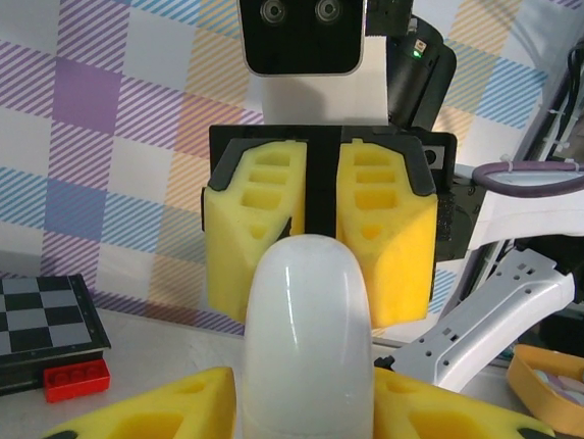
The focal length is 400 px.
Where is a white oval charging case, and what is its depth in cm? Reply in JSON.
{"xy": [307, 349], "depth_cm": 6.3}
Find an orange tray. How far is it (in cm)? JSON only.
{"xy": [573, 384], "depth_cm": 72.1}
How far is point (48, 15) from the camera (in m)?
0.53
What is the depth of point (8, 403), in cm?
42.1
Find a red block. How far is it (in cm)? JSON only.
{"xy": [76, 378], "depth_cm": 44.9}
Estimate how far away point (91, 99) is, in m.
0.57
